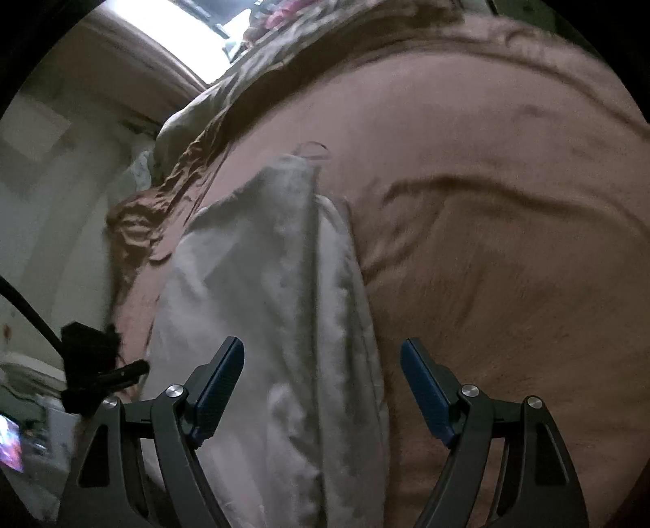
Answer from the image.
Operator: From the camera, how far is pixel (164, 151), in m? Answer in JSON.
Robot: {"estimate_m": 0.998}
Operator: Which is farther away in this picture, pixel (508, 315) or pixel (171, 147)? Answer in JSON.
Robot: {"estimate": "pixel (171, 147)"}
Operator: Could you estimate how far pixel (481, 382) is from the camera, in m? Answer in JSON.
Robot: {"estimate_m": 0.141}
